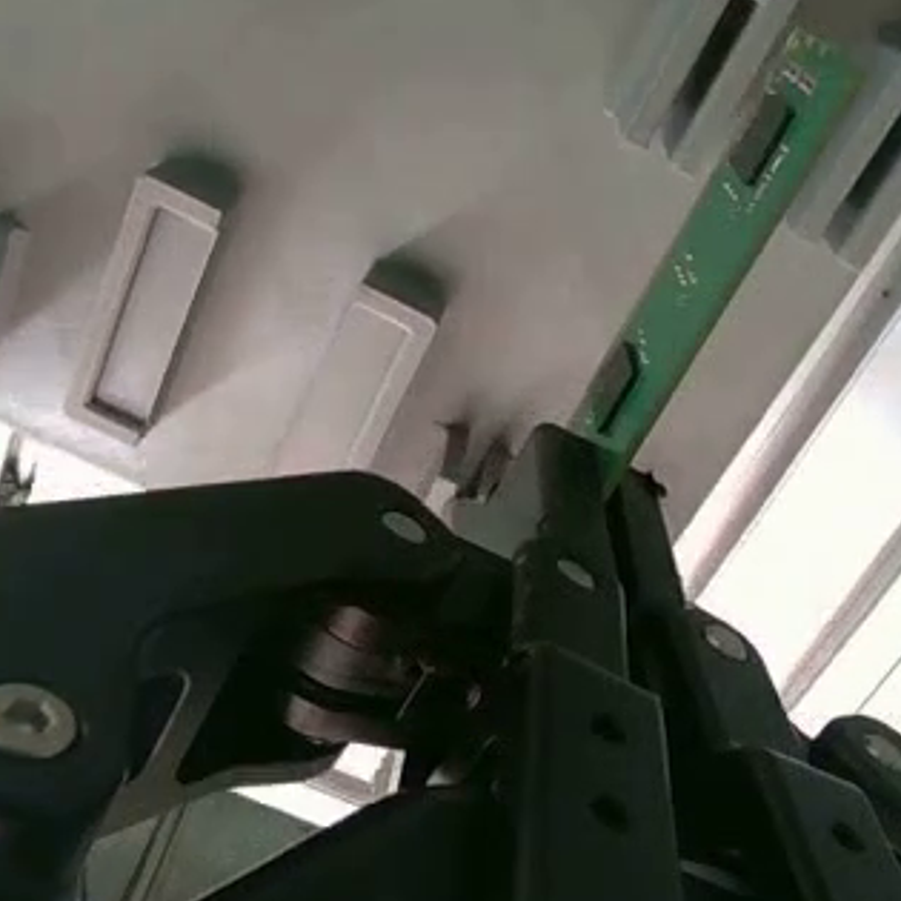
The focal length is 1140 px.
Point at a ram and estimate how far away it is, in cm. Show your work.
Location: (699, 261)
Edges: (603, 453), (831, 46)
Apparent size = sqrt((831 - 603)**2 + (453 - 46)**2) = 467 px
Actual size ~ 6.3 cm
Distance from the camera = focal length * actual size / apparent size = 1140 * 6.3 / 467 = 15.4 cm
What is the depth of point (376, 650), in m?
0.12
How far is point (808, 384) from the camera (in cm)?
25.1
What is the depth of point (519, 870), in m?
0.08
